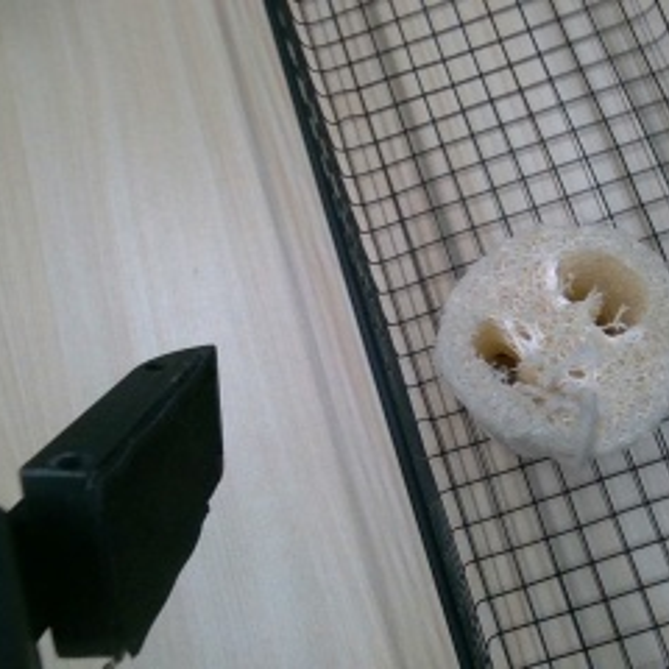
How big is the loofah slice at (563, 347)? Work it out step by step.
True size ≈ 6.1 cm
Edges: (473, 417), (668, 268)
Size in pixels = √((668 - 473)² + (417 - 268)²) = 245 px
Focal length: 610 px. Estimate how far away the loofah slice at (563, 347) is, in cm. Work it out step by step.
Depth = focal length × true size / size in pixels = 610 × 6.1 / 245 = 15.2 cm
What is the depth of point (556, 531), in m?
0.22
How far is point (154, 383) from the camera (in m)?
0.08
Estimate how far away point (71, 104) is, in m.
0.28
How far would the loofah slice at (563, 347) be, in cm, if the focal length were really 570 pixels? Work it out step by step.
Depth = focal length × true size / size in pixels = 570 × 6.1 / 245 = 14.2 cm
